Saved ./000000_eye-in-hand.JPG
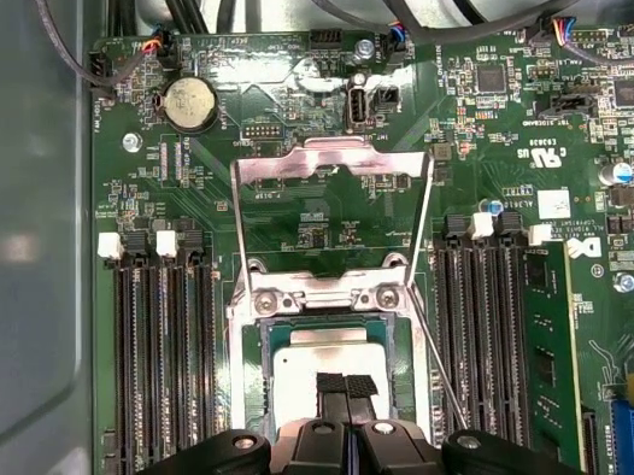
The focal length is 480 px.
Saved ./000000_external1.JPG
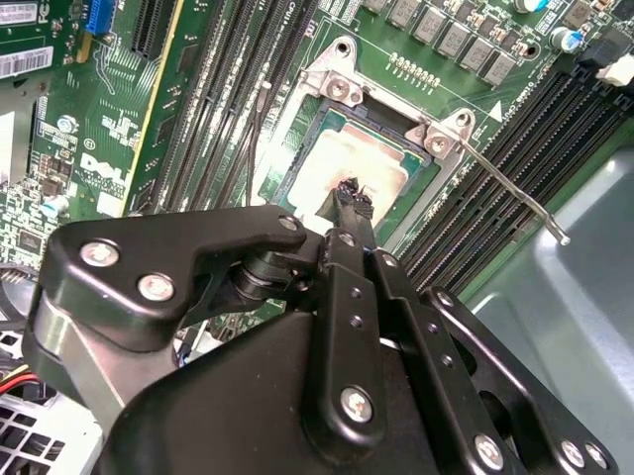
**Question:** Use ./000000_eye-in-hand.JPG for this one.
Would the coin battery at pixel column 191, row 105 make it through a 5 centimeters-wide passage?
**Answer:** yes

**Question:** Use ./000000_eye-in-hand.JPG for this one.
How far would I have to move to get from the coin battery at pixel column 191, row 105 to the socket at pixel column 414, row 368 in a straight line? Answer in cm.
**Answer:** 13.4

